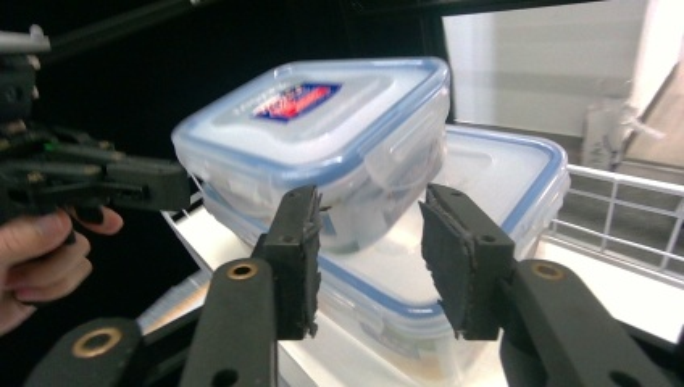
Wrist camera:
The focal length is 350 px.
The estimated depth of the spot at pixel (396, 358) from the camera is 0.16 m.
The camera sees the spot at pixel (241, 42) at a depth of 1.18 m.
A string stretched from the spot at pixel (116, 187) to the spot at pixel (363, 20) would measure 1.49 m.
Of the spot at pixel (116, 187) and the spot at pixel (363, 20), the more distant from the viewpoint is the spot at pixel (363, 20).
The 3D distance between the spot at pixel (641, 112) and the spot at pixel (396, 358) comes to 1.74 m.
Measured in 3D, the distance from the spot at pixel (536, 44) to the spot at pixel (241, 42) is 1.18 m.
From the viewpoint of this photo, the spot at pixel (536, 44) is 1.44 m away.
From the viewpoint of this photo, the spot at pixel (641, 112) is 1.39 m away.
